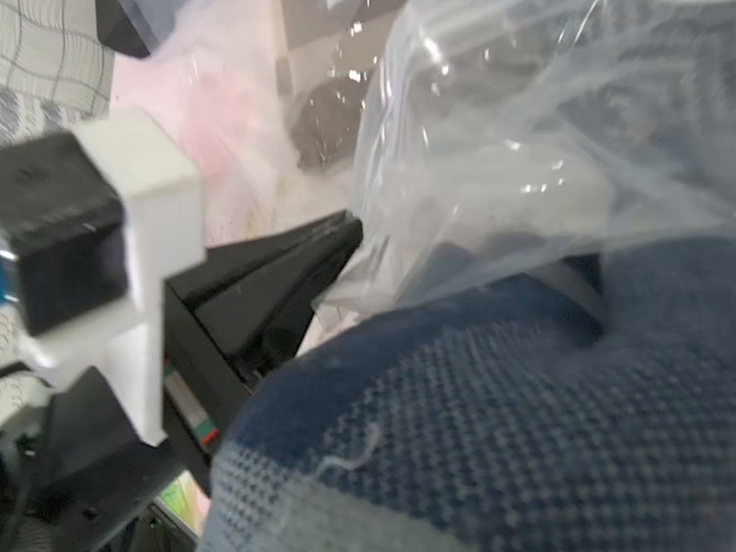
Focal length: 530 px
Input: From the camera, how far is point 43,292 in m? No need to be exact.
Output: approx. 0.10 m
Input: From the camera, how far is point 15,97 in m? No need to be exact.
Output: approx. 0.60 m
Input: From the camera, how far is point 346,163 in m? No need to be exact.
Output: approx. 0.40 m
